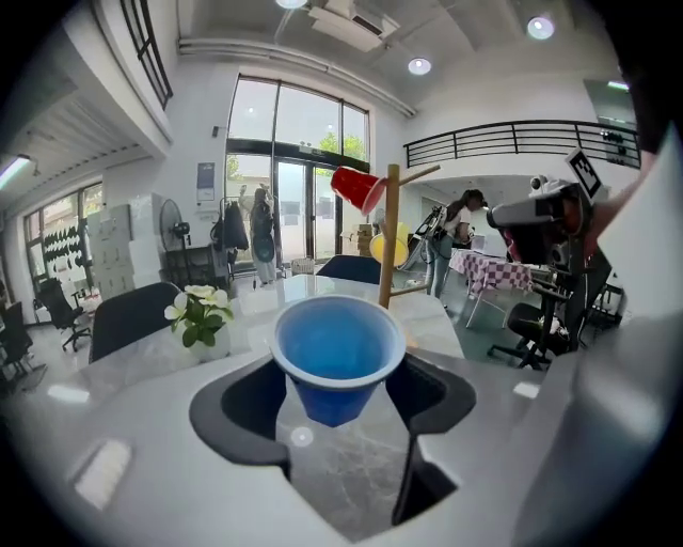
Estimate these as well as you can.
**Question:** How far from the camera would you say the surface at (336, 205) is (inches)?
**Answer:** About 150.2 inches from the camera.

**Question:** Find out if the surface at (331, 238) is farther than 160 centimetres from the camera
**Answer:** Yes.

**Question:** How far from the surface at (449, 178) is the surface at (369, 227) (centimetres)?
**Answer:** About 263.7 centimetres.

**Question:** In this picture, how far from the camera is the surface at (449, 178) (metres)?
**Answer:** Estimated at 3.387 metres.

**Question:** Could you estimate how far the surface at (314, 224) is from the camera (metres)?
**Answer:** 3.608 metres.

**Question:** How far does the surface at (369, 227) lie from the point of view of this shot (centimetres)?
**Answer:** About 357.6 centimetres from the camera.

